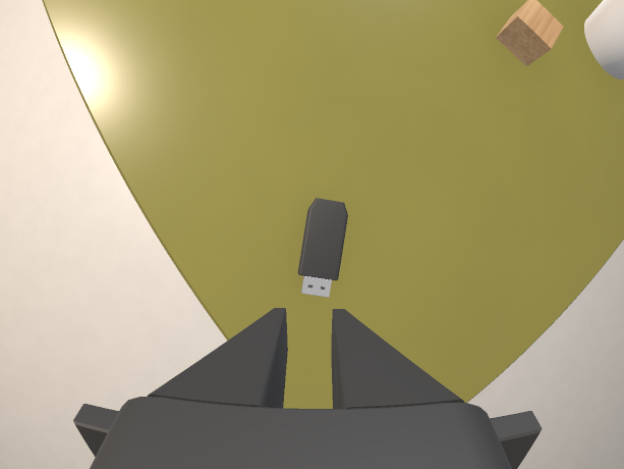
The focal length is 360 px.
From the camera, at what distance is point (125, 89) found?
0.590 feet

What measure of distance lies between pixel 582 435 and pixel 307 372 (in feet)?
5.250

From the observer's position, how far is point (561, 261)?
19.5cm

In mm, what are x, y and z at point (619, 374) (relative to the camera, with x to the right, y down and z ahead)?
(1292, 599, 1049)

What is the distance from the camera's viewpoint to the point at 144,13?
0.181 meters

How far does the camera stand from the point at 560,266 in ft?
0.641

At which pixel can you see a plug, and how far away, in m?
(323, 246), 0.177 m

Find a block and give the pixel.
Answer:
[529,32]

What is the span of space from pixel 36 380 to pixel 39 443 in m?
0.270

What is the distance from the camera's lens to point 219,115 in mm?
183

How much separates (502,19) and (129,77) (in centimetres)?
24.8

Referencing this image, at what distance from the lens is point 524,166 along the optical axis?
0.639 ft

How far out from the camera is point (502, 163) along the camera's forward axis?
19.4 cm

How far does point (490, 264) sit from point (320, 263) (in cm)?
10.0

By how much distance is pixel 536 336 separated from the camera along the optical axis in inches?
7.61

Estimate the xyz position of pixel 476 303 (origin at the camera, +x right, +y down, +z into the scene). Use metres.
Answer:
(0.095, 0.040, 0.191)
